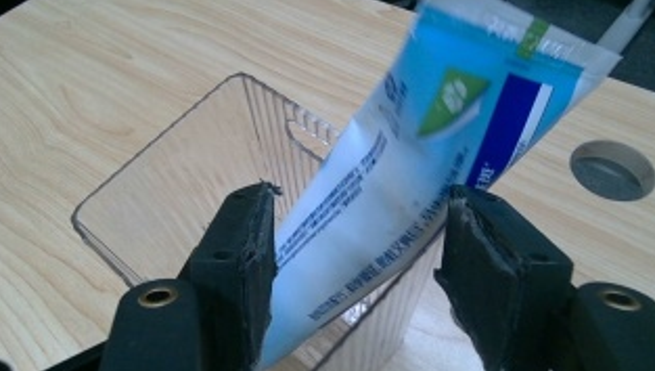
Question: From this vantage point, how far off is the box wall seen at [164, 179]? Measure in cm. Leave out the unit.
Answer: 18.9

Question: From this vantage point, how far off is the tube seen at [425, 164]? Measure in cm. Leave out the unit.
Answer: 10.1

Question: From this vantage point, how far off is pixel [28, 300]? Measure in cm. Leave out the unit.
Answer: 26.5

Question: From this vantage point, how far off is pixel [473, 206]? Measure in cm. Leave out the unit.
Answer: 9.1

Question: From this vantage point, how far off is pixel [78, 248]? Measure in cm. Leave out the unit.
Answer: 28.4

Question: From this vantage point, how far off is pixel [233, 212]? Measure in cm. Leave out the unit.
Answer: 9.2

